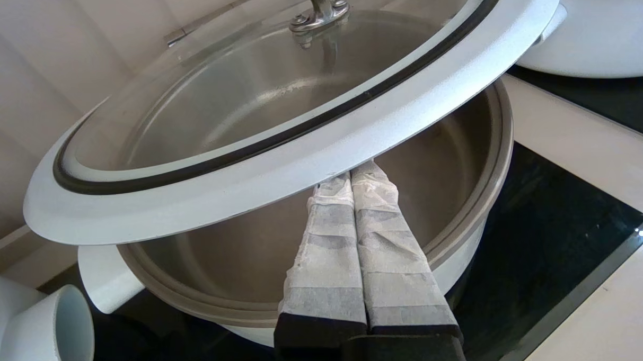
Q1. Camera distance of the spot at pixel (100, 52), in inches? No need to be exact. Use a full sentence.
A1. Seen from the camera, the spot at pixel (100, 52) lies at a depth of 15 inches.

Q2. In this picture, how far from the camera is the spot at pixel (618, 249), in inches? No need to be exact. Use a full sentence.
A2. The spot at pixel (618, 249) is at a depth of 11 inches.

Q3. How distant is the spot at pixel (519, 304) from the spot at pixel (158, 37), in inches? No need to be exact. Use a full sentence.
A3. From the spot at pixel (158, 37) to the spot at pixel (519, 304) it is 18 inches.

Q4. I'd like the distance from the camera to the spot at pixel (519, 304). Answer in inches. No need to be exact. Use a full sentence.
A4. From the lens, the spot at pixel (519, 304) is about 11 inches away.

